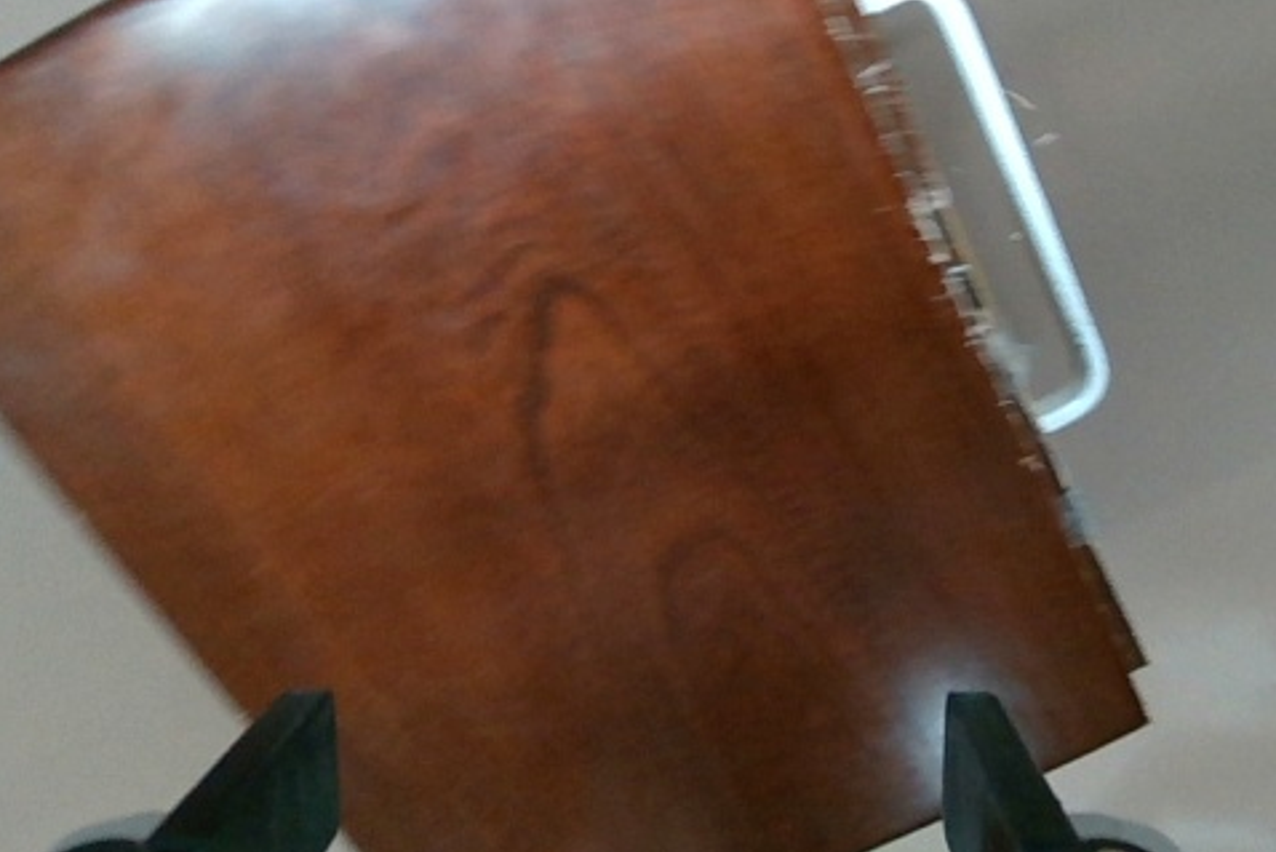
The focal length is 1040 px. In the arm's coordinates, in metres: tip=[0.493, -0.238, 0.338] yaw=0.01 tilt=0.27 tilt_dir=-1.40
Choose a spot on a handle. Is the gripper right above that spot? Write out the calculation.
Handle: pixel (1063, 407)
Spot straight below the gripper: (647, 378)
Gap right in the image ≈ 0.207 m
Gap up in the image ≈ -0.111 m
Image right, in the arm's axes = (cos(yaw), sin(yaw)) = (cos(0.01), sin(0.01)) = (1.000, 0.010)
Image up, in the arm's axes = (-sin(yaw), cos(yaw)) = (-0.010, 1.000)
Move = gap right · image right + gap up · image up = 0.207 · (1.000, 0.010) + (-0.111) · (-0.010, 1.000) = (0.208, -0.109) m
Goal = tip + move = (0.493, -0.238) + (0.208, -0.109) = (0.701, -0.347) m
Length of the move = √(0.208² + (-0.109)²) = 0.235 m
Lined up (within 0.02 m)? 0.235 ≥ 0.02, so no
